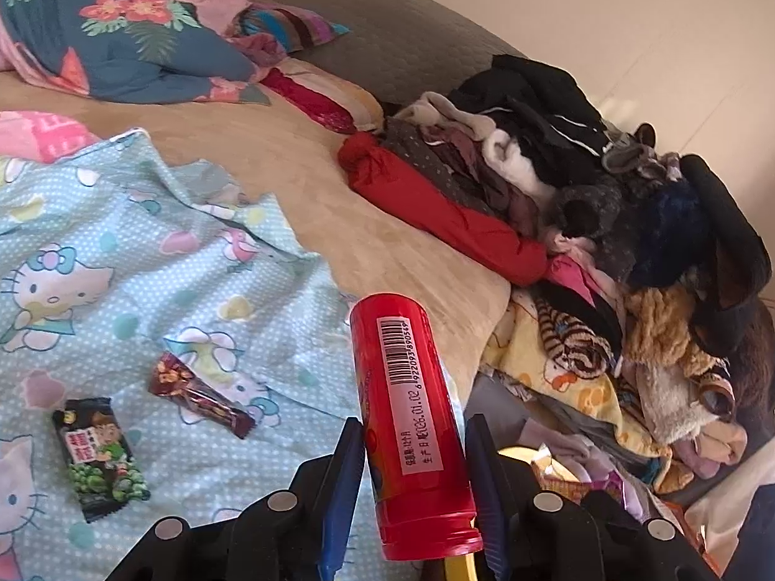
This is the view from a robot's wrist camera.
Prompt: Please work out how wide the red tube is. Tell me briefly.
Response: Just about 3 centimeters.

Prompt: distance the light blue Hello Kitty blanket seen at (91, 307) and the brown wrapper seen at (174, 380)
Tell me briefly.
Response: My estimate is 9 centimeters.

